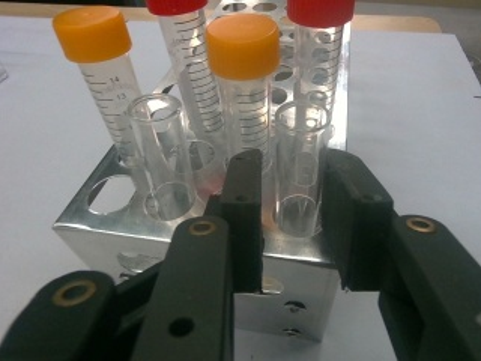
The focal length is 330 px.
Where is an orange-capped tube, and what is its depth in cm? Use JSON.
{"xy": [244, 33], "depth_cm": 8.8}
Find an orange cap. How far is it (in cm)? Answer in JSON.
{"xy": [90, 29], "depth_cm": 9.6}
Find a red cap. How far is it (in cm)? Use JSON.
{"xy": [305, 17], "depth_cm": 9.9}
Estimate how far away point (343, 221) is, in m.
0.080
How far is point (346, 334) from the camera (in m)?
0.157
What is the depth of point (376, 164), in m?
0.236
